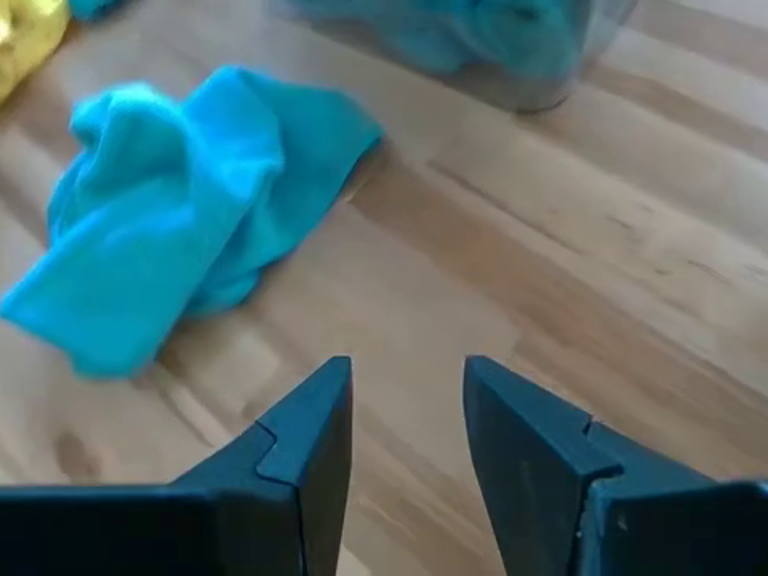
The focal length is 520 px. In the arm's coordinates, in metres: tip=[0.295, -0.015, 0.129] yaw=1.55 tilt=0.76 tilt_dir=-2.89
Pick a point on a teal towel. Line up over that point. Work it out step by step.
Teal towel: pixel (202, 183)
Where the gripper would land: (466, 439)
Error right in the picture ≈ -0.115 m
Error up in the picture ≈ 0.117 m
Picture right, in the arm's axes = (cos(yaw), sin(yaw)) = (cos(1.55), sin(1.55)) = (0.021, 1.000)
Picture up, in the arm's axes = (-sin(yaw), cos(yaw)) = (-1.000, 0.021)
Move = error right * picture right + error up * picture up = -0.115 * (0.021, 1.000) + 0.117 * (-1.000, 0.021) = (-0.119, -0.113) m
New position = tip + move = (0.295, -0.015) + (-0.119, -0.113) = (0.176, -0.128) m
Distance to move = sqrt((-0.119)^2 + (-0.113)^2) = 0.164 m
Already lined up (within 0.02 m)? 0.164 >= 0.02, so no
